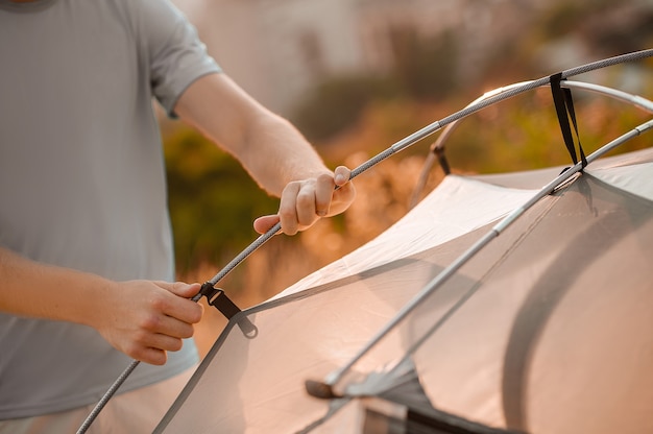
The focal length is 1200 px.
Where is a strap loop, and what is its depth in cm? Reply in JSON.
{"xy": [564, 117], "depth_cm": 122.4}
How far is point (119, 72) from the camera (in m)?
1.526
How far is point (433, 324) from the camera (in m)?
1.133
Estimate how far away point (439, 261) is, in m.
1.229
